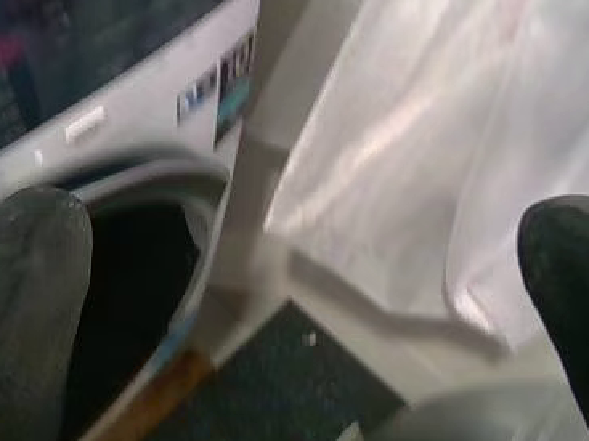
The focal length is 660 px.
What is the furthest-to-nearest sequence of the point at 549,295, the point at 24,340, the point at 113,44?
the point at 113,44 > the point at 549,295 > the point at 24,340

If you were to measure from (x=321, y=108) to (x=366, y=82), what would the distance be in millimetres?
56

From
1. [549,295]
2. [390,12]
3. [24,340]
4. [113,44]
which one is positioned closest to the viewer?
[24,340]

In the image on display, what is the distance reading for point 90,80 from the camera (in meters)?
0.34

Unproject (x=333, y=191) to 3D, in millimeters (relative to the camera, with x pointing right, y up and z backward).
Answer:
(33, 25, -569)

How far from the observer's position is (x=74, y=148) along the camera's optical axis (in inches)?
14.13

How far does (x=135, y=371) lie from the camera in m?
0.66

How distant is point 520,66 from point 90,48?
26.0 cm

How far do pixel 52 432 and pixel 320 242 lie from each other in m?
0.53

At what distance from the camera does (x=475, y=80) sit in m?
0.44

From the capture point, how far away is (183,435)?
860mm

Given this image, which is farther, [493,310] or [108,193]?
[493,310]

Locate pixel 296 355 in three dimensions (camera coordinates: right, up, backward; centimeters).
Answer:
(0.2, -18.4, -91.3)

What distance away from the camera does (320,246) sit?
607 millimetres

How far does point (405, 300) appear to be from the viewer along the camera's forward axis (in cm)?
58.5

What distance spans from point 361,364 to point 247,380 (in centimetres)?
15.6

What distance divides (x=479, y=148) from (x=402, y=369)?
463 millimetres

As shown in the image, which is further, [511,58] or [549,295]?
[511,58]

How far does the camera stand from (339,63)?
51.4 centimetres

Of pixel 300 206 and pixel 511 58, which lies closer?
pixel 511 58

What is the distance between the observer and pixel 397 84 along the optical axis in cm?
48.2

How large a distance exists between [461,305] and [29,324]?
0.51m

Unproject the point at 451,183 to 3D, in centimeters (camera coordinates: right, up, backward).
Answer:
(11.6, 2.8, -49.0)
